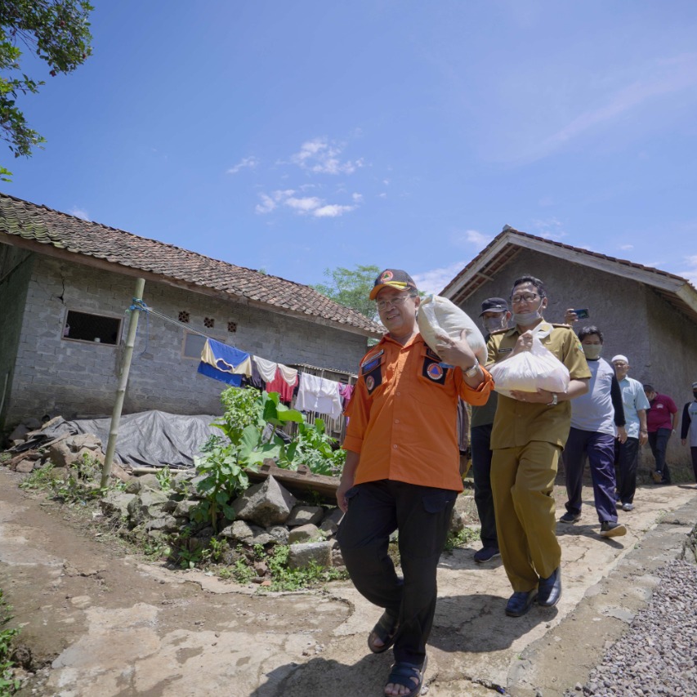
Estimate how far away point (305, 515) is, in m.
4.645
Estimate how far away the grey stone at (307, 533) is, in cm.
435.2
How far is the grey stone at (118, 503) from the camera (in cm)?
554.3
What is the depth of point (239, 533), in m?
4.355
